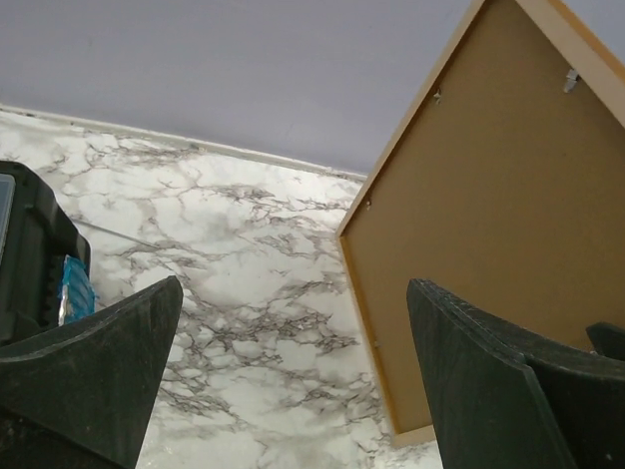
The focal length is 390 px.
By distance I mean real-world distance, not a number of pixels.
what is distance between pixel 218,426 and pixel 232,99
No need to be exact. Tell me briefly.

About 467 millimeters apart.

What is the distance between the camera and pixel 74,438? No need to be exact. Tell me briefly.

The depth is 80 millimeters.

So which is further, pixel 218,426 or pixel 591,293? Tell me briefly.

Pixel 218,426, it's more distant.

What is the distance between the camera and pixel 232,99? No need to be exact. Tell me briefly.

Around 617 millimeters.

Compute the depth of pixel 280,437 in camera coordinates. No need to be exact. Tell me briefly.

Pixel 280,437 sits about 456 millimeters away.

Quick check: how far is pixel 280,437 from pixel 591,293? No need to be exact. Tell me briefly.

Roughly 361 millimeters in a straight line.

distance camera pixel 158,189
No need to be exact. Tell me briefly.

It's 585 millimeters away.

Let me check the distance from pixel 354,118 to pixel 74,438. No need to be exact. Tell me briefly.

Around 658 millimeters.

